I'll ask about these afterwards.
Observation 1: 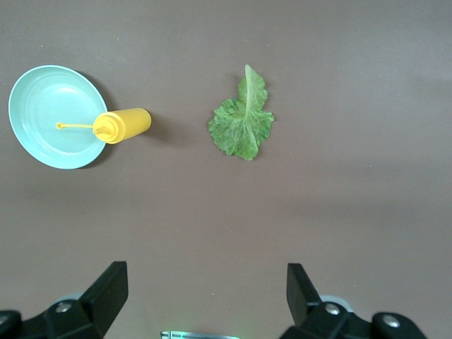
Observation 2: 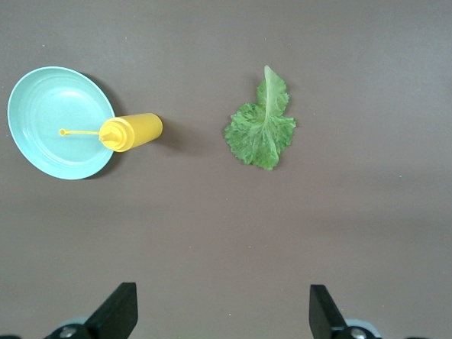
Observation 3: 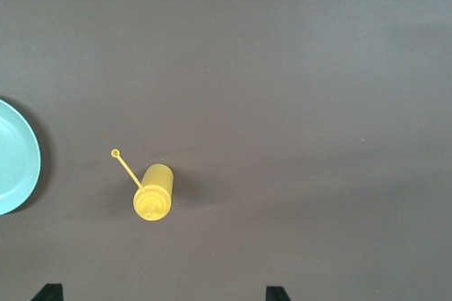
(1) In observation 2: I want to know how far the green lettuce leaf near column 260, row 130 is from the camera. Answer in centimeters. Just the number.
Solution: 51.9
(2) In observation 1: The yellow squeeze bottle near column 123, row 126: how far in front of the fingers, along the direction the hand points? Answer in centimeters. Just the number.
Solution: 26.3
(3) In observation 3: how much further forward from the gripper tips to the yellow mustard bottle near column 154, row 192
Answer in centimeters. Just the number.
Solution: 26.9
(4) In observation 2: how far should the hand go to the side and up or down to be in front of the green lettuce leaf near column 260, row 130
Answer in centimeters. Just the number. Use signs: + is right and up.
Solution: [4.1, 11.2]
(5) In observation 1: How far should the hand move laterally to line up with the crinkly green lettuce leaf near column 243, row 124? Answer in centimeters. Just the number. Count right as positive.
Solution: 4.4
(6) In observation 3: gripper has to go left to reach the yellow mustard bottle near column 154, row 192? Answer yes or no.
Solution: yes
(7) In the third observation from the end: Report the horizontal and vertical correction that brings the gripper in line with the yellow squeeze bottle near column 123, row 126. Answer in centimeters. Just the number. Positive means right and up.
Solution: [-14.5, 9.8]
